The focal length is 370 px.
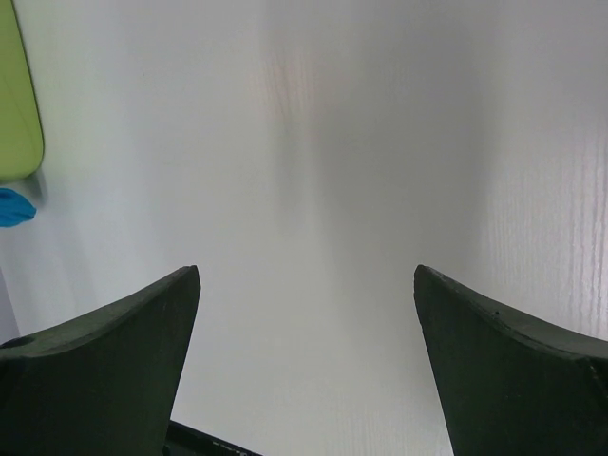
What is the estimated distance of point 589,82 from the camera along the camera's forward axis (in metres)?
0.195

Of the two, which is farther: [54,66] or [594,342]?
[54,66]

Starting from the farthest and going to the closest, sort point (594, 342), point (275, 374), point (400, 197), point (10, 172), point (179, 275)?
point (10, 172) → point (275, 374) → point (400, 197) → point (179, 275) → point (594, 342)

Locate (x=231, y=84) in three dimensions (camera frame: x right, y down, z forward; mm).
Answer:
(-64, -122, 307)

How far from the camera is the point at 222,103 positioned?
12.46 inches

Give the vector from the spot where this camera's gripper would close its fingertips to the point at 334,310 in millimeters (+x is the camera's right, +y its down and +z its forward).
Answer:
(23, 50, 162)

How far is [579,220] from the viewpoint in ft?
0.696

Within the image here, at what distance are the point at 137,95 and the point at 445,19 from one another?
29.1 cm

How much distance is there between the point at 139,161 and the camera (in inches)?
15.26

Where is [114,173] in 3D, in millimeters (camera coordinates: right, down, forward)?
(-217, -64, 413)

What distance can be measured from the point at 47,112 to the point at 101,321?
0.482 metres

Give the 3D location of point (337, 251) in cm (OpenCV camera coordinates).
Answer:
(2.3, 1.6, 29.6)

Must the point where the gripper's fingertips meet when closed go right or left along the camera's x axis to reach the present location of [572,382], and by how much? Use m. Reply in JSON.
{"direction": "right", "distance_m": 0.044}

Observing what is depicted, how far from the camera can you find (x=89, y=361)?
7.5 cm

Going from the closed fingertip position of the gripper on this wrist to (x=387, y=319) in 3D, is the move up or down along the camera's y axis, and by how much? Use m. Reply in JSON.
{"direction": "down", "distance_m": 0.053}

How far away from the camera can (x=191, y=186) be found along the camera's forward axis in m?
0.359

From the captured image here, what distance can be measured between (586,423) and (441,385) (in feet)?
0.203

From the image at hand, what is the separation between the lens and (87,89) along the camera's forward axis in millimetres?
402

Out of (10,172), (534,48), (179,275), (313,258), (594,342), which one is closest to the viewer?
(594,342)

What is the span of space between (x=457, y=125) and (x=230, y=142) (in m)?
0.185

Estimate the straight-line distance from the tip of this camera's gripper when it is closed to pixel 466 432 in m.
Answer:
0.077

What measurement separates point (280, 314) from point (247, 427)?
0.158 m

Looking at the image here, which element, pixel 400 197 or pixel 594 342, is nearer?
pixel 594 342

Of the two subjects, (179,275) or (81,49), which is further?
(81,49)

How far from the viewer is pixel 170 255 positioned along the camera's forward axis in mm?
399

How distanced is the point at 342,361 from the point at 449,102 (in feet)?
0.725

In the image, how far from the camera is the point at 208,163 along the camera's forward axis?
0.340 metres
